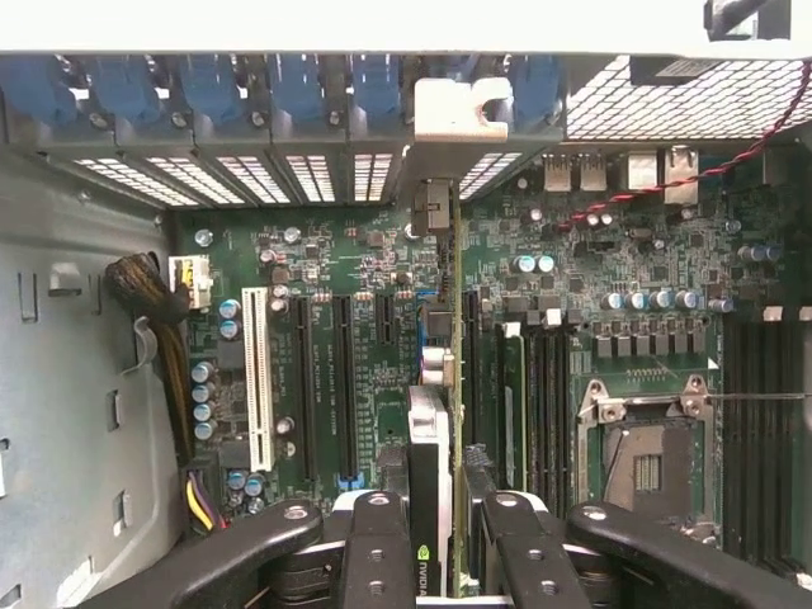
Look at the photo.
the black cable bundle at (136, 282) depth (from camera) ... 17.0 cm
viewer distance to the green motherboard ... 25.8 cm
